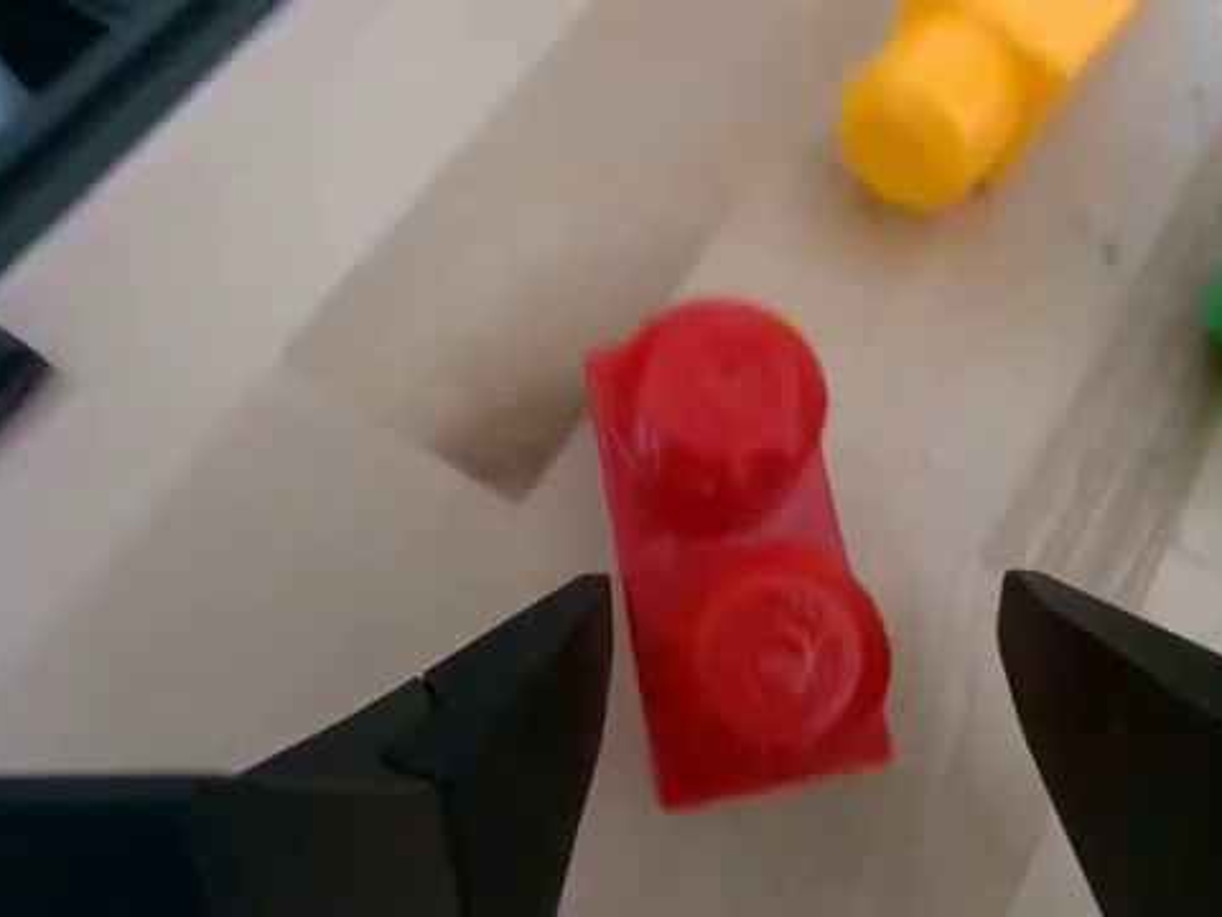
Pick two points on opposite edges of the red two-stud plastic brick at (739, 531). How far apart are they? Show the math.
Actual size ≈ 5.7 cm
Opposite edges: (698, 301), (784, 782)
Apparent size = √((784 - 698)² + (782 - 301)²) = 489 px
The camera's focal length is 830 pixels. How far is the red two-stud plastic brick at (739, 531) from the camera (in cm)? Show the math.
Distance = focal length × actual size / apparent size = 830 × 5.7 / 489 = 9.7 cm
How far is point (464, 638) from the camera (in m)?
0.12
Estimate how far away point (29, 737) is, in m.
0.11
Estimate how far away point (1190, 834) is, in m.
0.07
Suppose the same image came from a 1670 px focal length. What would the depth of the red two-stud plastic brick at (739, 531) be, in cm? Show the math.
Distance = focal length × actual size / apparent size = 1670 × 5.7 / 489 = 19.5 cm
